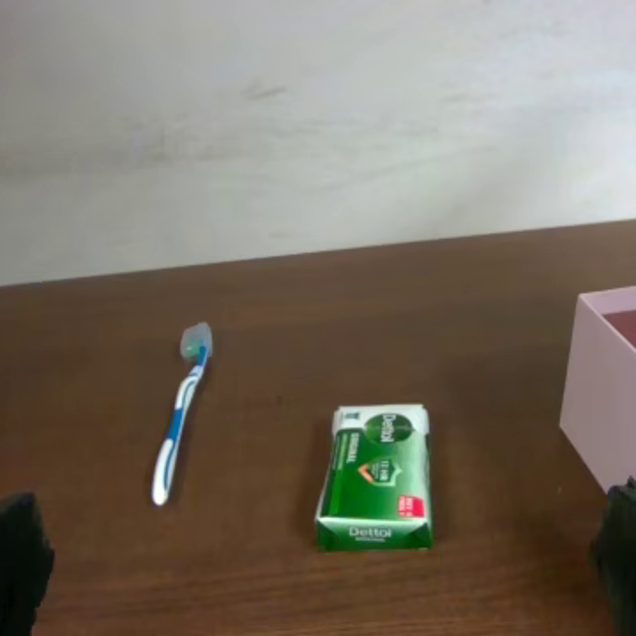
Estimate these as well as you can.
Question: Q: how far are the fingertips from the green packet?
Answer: around 19.5 centimetres

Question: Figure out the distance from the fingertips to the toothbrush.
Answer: around 38.1 centimetres

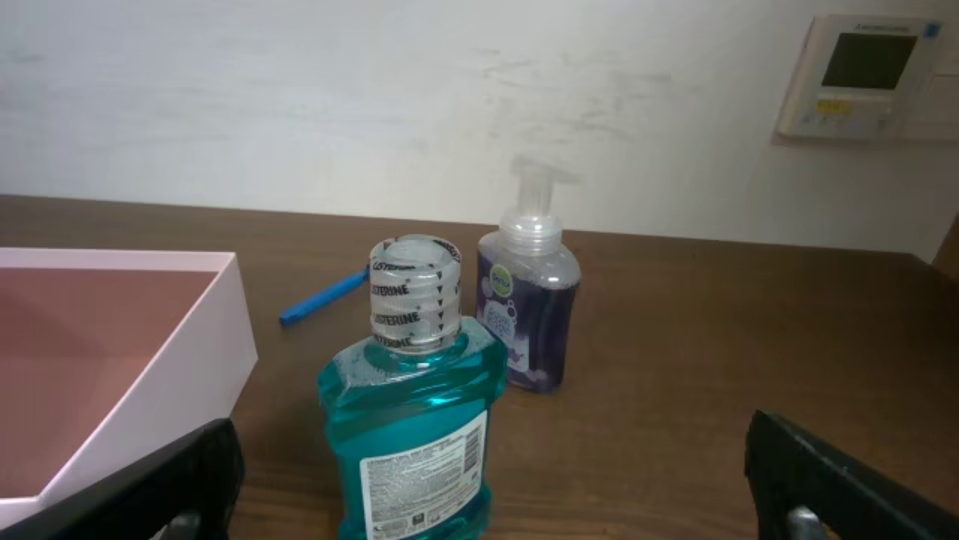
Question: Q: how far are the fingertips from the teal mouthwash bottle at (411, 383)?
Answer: around 8.2 centimetres

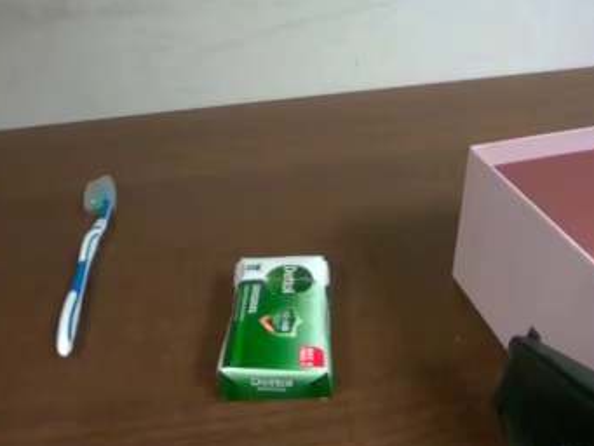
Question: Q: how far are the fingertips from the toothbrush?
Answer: around 38.5 centimetres

